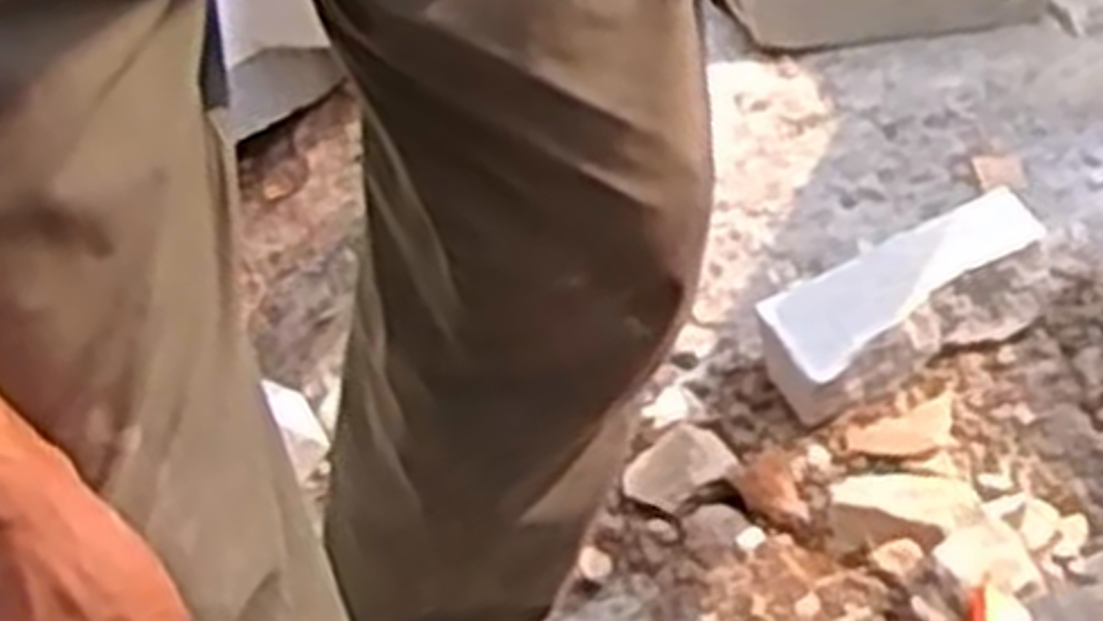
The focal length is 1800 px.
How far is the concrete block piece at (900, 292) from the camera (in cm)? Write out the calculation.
Edge pixels: (764, 372), (1046, 237)
Physical size ≈ 21.7 cm
Size in pixels = √((1046 − 764)² + (372 − 237)²) = 313 px
Distance = focal length × physical size ÷ size in pixels = 1800 × 21.7 ÷ 313 = 124.8 cm
